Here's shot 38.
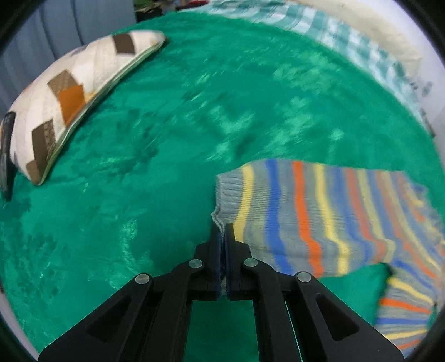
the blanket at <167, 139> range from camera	14.8 cm
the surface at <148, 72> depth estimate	20.5 cm
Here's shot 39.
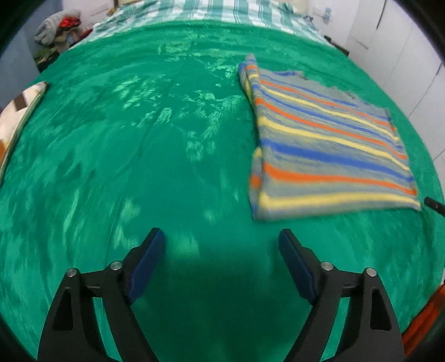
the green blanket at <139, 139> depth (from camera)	17.5 cm
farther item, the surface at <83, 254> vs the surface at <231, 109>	The surface at <231, 109>
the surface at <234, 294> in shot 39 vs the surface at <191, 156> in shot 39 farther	The surface at <191, 156> in shot 39
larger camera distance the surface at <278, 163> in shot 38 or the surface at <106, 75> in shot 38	The surface at <106, 75> in shot 38
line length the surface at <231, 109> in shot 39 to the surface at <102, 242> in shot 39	21.1 cm
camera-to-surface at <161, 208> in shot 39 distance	14.4 cm
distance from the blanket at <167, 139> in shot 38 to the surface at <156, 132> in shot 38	1.6 cm
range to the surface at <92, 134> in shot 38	15.0 cm
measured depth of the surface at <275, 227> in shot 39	14.7 cm
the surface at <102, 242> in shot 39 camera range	12.3 cm
